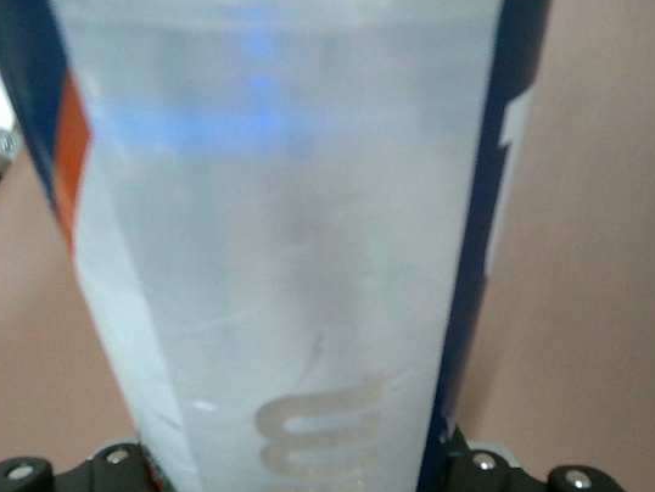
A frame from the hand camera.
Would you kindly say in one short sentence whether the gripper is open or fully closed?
The gripper is open, with its two sides apart around an object.
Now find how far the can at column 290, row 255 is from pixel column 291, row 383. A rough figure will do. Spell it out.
Two centimetres.
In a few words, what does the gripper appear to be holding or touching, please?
A pale, shiny package with dark blue edges
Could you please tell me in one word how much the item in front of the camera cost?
Unknown
